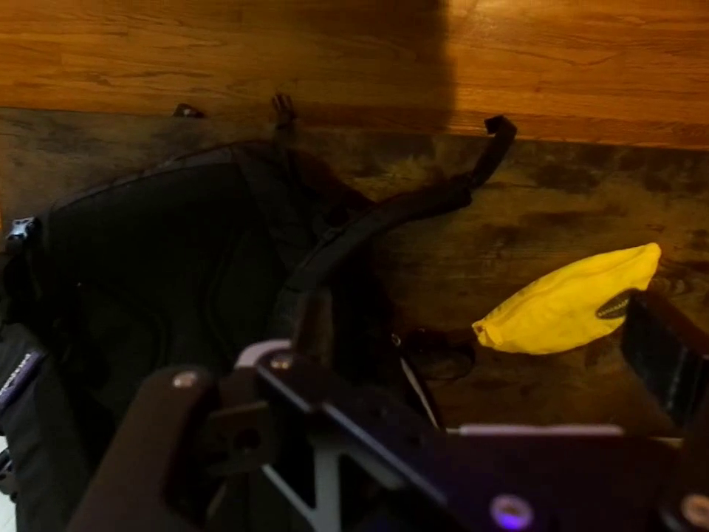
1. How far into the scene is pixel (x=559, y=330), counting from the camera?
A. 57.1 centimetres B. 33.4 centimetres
A. 57.1 centimetres
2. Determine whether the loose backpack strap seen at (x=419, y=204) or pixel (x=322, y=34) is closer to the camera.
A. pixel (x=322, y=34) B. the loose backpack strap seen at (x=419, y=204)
B. the loose backpack strap seen at (x=419, y=204)
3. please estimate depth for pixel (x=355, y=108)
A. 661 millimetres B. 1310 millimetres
B. 1310 millimetres
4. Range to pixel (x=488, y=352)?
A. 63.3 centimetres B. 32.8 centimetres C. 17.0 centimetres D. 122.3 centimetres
A. 63.3 centimetres
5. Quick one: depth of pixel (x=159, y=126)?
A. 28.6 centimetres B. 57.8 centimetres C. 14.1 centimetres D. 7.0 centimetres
B. 57.8 centimetres
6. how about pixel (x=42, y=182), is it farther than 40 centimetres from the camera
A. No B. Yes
B. Yes
